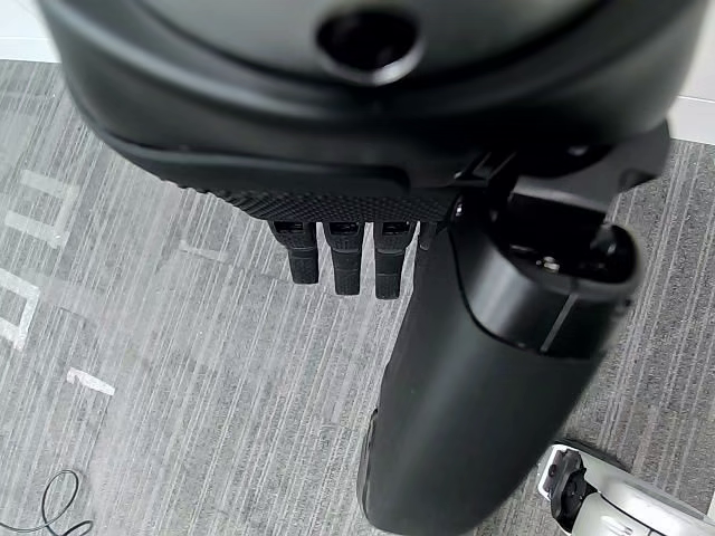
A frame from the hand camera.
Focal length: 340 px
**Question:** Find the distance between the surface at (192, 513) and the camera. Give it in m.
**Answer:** It's 0.639 m away.

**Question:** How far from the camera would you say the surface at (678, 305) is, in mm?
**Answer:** It's roughly 486 mm from the lens.

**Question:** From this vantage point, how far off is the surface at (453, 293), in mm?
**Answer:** Roughly 60 mm from the viewpoint.

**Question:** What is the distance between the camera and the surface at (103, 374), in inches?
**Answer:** It's about 28.8 in away.

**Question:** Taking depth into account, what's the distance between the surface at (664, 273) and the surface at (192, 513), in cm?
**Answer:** The distance is about 89.6 cm.

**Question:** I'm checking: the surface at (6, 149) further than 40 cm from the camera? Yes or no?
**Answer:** yes

